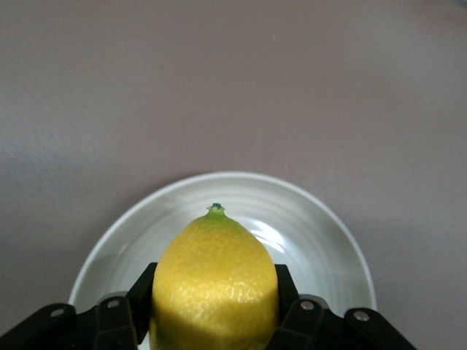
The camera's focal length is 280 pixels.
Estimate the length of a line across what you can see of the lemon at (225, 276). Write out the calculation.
Real size: about 5.5 cm
Opposite edges: (154, 276), (277, 276)
Size in the image = 277 - 154 = 123 px
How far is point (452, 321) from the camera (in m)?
0.232
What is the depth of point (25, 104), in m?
0.182
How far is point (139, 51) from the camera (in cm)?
19.8
